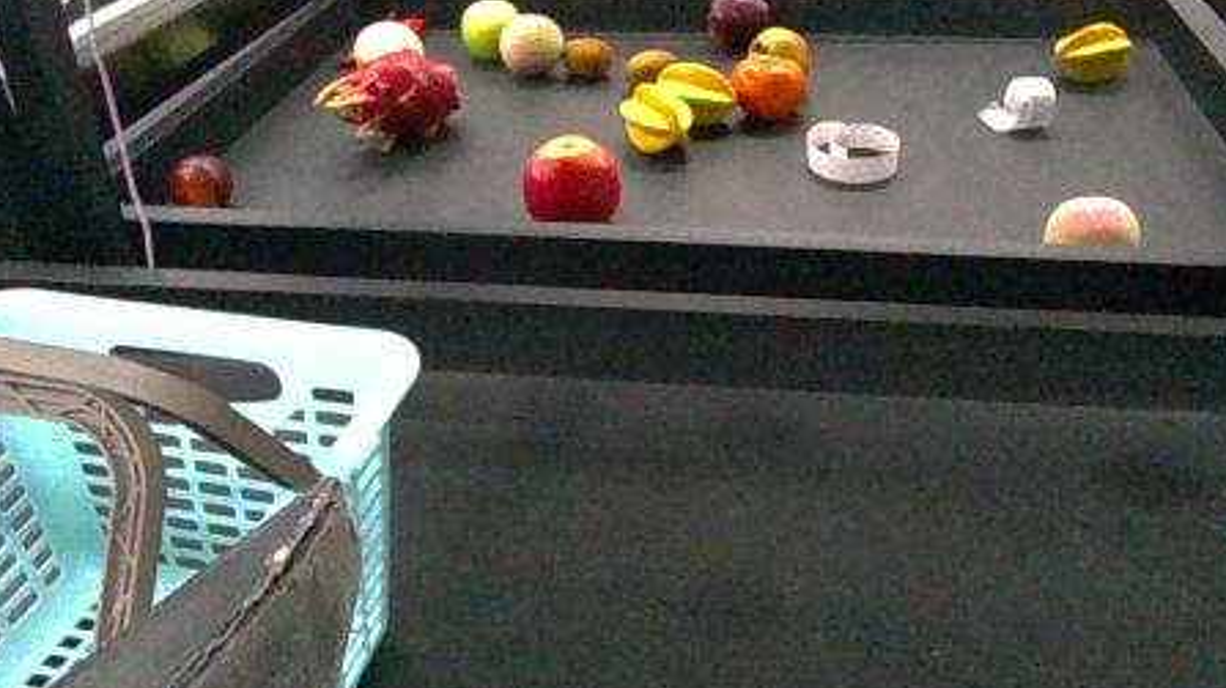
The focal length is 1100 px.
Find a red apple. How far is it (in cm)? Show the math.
Pixel: (569, 171)
Opposite edges: (525, 178), (618, 178)
Size in pixels = 618 - 525 = 93 px
True size ≈ 8.9 cm
Distance = focal length × true size / size in pixels = 1100 × 8.9 / 93 = 105.3 cm
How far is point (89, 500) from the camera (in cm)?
64.3
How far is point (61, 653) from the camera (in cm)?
63.6
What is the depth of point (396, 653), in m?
0.64
